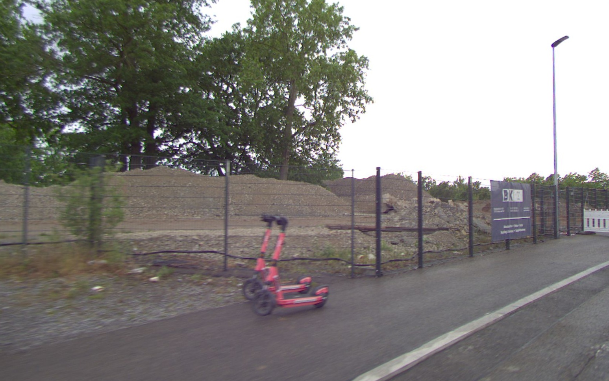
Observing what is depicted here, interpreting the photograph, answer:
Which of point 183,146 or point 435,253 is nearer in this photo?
point 435,253

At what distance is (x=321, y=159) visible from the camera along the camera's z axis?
130ft

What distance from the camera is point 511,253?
34.4ft

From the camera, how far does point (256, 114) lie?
36572mm

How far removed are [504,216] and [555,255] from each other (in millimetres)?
1905

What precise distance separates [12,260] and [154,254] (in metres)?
2.46

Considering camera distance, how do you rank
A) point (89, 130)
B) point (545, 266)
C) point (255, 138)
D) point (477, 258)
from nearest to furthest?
point (545, 266) < point (477, 258) < point (89, 130) < point (255, 138)

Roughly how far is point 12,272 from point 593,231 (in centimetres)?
2019

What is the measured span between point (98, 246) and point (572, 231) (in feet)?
60.5

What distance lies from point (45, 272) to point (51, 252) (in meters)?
0.57

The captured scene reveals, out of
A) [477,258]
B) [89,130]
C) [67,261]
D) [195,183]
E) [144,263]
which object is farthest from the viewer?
[89,130]

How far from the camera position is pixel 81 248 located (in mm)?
7362

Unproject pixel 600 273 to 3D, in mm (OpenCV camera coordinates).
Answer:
(6086, 1637, 7737)

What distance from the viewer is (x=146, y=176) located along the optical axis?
23.3m

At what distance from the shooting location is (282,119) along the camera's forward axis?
37.5 metres

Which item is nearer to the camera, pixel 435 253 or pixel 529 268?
pixel 529 268

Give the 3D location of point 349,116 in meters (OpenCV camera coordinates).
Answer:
(3.92, -6.10, 33.50)

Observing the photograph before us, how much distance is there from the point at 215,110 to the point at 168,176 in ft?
27.2

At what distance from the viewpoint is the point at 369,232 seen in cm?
1224

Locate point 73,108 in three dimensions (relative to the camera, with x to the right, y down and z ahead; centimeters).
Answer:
(-2032, -693, 3549)

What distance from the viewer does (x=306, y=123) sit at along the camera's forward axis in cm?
3488

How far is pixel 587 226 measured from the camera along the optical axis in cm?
1690

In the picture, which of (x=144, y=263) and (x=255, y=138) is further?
(x=255, y=138)
